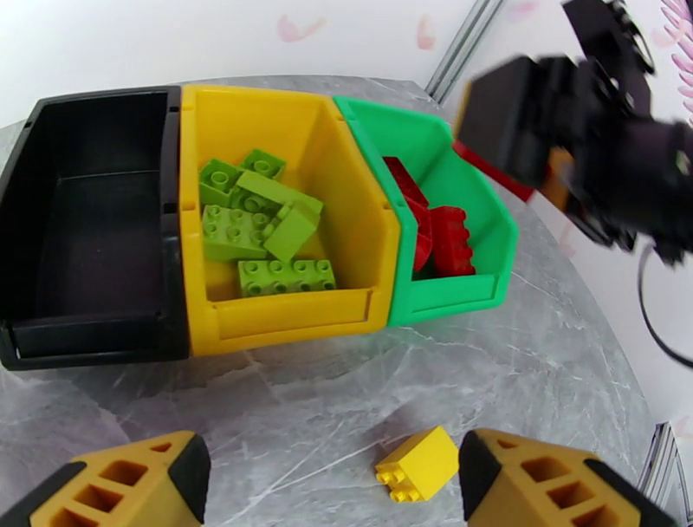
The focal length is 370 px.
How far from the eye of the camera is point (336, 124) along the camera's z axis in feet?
0.819

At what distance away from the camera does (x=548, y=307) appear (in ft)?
1.153

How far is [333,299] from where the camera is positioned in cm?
20.7

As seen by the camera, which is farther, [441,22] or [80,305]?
[441,22]

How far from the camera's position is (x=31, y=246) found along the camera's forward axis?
17.1cm

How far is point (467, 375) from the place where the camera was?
265 mm

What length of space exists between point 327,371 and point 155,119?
21.5cm

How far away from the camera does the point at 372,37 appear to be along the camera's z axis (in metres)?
0.432

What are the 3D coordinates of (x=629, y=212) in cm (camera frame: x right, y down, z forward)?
(12.4, -2.5, 11.2)

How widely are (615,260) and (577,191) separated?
451mm

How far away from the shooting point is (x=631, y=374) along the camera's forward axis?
14.04 inches

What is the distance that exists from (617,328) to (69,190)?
2.347ft

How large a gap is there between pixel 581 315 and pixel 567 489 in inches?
16.05

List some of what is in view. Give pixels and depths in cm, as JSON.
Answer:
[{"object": "black container", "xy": [87, 334], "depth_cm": 14.9}, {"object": "yellow container", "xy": [286, 321], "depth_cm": 19.6}, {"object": "loose yellow lego", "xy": [417, 464], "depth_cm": 18.1}]

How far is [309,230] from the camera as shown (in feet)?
0.728

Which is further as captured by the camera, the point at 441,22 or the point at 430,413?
the point at 441,22

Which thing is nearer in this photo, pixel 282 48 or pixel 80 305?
pixel 80 305

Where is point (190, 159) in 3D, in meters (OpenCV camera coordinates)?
(-0.080, -0.061, 0.181)
